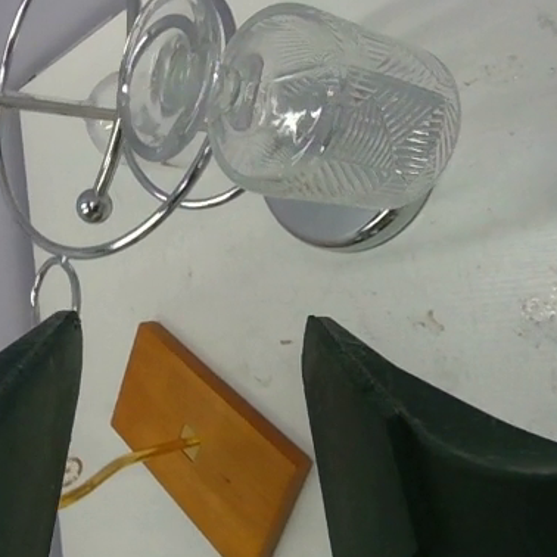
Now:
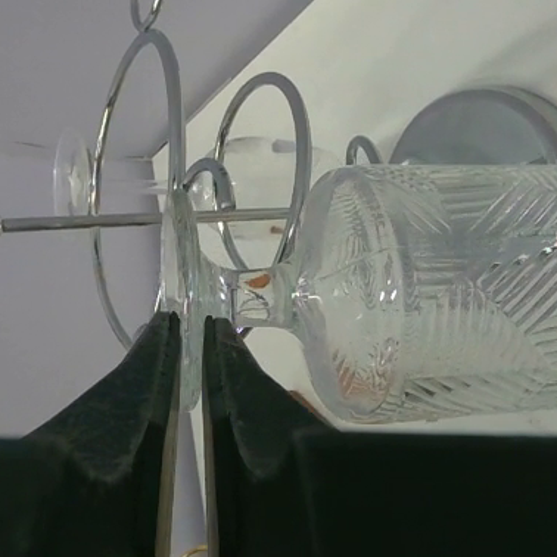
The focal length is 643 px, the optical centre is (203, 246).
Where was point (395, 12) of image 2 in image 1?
out of view
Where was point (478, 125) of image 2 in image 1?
hidden
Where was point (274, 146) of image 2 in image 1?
hidden
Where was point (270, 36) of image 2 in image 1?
out of view
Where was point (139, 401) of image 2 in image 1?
on the gripper
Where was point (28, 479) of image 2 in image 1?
on the gripper
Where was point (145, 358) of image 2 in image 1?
on the gripper
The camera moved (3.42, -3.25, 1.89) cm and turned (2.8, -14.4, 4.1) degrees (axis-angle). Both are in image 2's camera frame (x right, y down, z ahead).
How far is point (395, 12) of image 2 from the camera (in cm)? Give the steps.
Match in image 1: out of view, so can't triangulate
Depth by eye ≈ 46.9 cm
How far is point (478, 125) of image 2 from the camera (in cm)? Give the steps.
Match in image 1: hidden, so can't triangulate
Depth by eye ≈ 38.6 cm
